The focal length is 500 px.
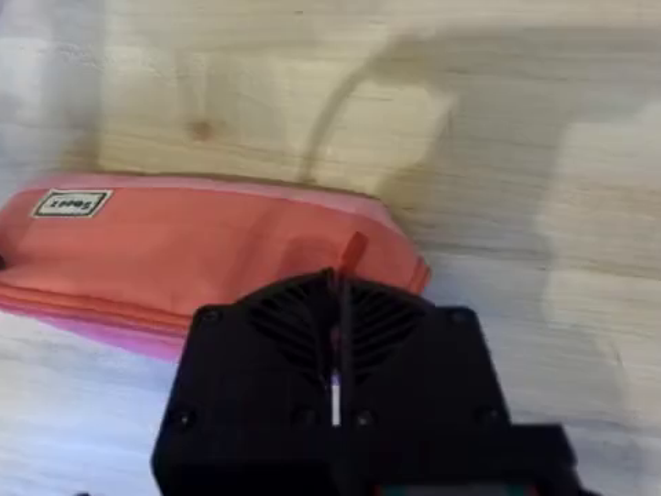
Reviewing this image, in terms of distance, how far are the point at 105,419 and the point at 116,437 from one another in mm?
14

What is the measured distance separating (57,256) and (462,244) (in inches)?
7.77

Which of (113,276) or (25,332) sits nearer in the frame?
(113,276)

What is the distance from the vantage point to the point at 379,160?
0.262 m

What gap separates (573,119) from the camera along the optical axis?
24.3 centimetres

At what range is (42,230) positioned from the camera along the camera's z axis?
0.237m

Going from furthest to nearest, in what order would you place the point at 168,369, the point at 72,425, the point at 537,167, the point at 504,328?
the point at 72,425
the point at 168,369
the point at 504,328
the point at 537,167

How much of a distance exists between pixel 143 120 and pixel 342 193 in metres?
0.117

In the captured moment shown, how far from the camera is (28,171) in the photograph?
294 millimetres

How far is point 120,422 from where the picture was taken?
0.332 meters

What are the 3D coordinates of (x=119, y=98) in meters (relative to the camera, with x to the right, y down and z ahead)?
(-0.116, -0.082, 0.275)

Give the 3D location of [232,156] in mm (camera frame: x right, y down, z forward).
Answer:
(-54, -50, 273)

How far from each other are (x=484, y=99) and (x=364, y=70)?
2.40 inches

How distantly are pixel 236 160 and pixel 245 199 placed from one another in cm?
4.4

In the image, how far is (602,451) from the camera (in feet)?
0.938

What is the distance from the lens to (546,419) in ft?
0.940

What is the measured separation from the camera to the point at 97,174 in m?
0.272

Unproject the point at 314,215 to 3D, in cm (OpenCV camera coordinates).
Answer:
(-0.7, -1.5, 23.2)

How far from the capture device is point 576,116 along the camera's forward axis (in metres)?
0.242

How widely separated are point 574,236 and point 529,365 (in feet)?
0.249

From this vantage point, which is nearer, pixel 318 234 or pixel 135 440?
pixel 318 234

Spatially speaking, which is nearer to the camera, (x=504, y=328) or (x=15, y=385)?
(x=504, y=328)

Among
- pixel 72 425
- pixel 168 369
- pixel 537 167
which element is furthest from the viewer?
pixel 72 425
